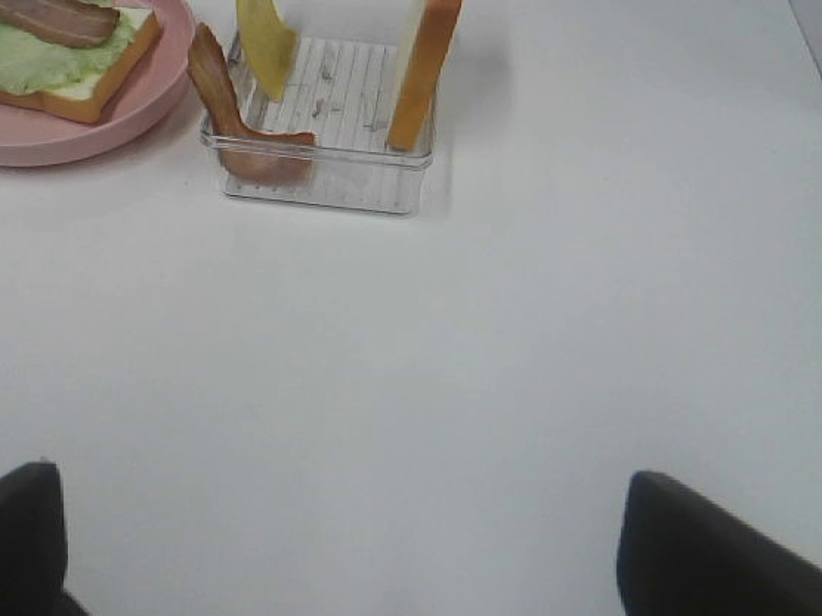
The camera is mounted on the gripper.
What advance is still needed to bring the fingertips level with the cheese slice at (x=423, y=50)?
342 millimetres more.
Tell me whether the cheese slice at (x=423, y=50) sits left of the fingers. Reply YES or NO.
NO
